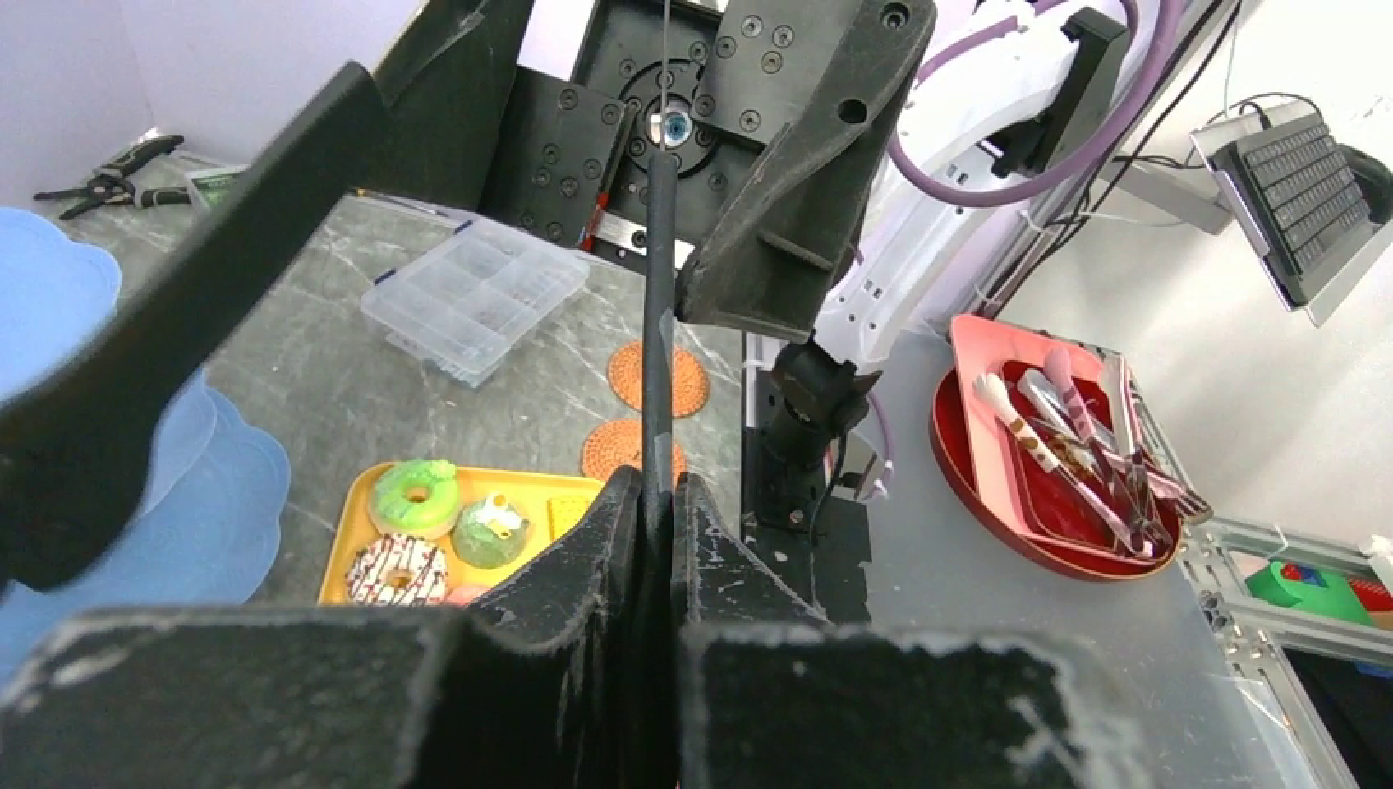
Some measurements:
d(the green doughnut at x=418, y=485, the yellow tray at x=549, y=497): 10.8cm
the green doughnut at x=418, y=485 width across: 6.3cm
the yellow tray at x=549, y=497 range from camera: 60.6cm
